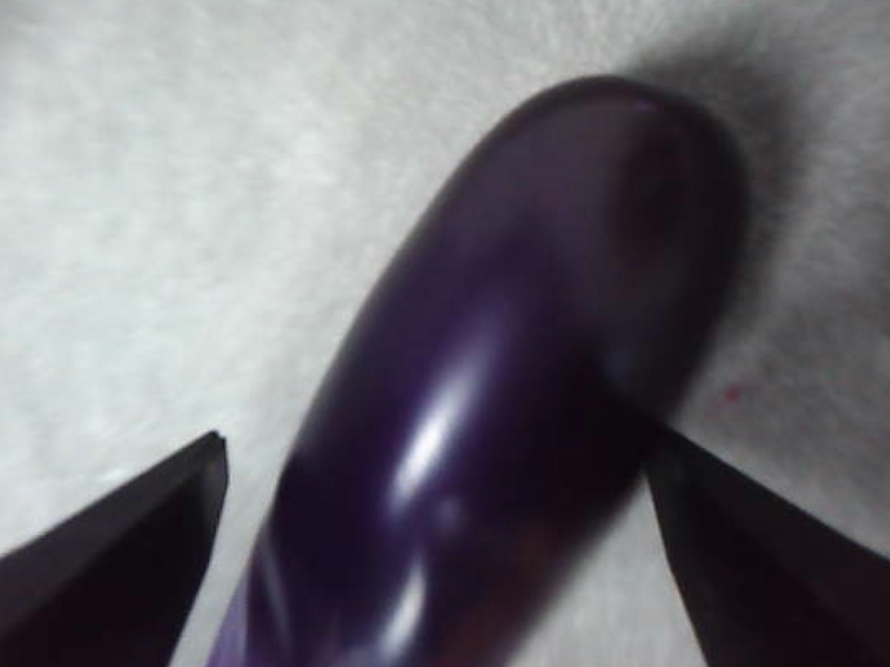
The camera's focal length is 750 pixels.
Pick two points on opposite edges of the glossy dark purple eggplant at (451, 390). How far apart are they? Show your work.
True size ≈ 4.6 cm
Opposite edges: (348, 337), (633, 485)
Size in the image = sqrt((633 - 348)^2 + (485 - 337)^2) = 321 px
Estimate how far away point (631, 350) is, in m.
0.099
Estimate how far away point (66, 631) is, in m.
0.079
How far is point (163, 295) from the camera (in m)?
0.159
